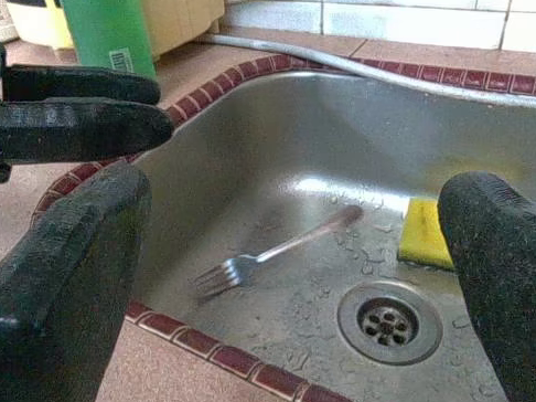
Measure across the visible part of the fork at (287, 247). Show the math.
Physical size ≈ 19.2 cm
Endpoints: (196, 289), (361, 215)
Size in the image = √((361 - 196)² + (289 - 215)²) = 181 px
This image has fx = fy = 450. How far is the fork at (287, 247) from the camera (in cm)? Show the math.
Distance from the camera = focal length · physical size / size in the image = 450 · 19.2 / 181 = 47.7 cm
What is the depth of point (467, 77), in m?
0.403
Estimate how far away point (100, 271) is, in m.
0.072
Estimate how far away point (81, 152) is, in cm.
19.3
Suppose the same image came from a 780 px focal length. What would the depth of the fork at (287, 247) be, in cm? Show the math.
Distance from the camera = focal length · physical size / size in the image = 780 · 19.2 / 181 = 82.7 cm
